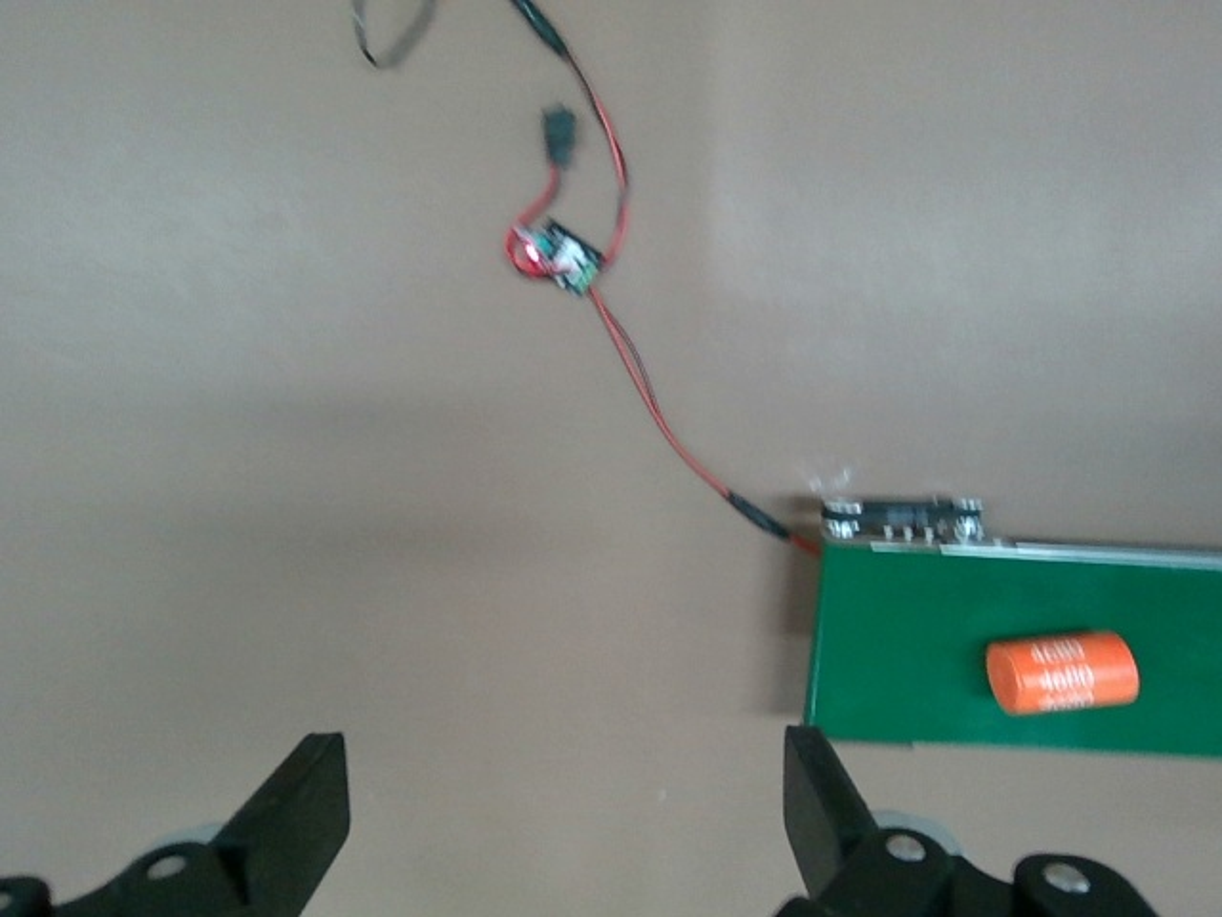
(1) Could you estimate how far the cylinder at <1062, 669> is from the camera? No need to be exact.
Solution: About 50 centimeters.
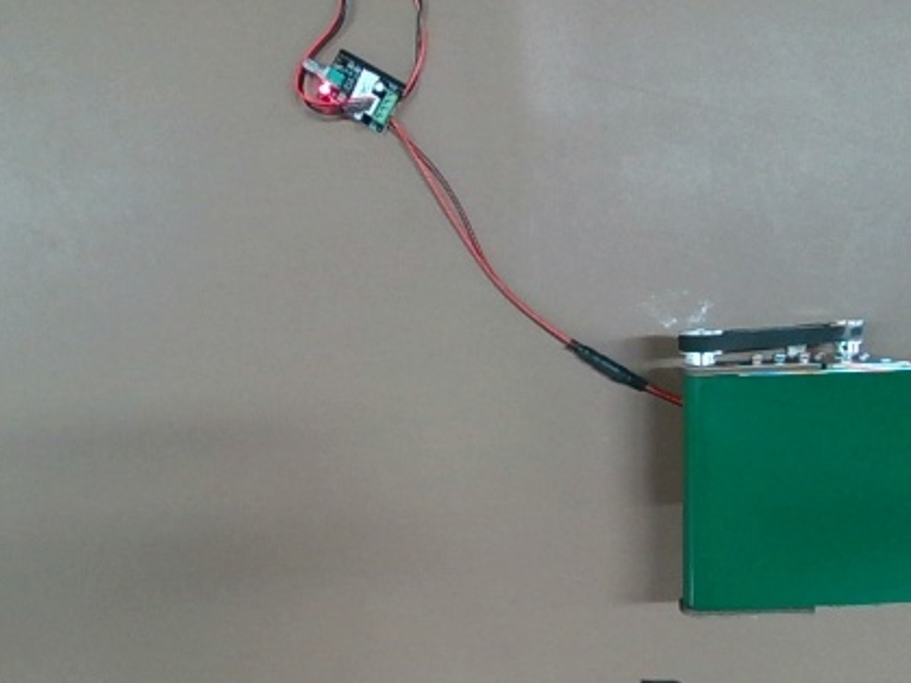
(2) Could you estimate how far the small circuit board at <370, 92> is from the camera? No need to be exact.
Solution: About 54 centimeters.
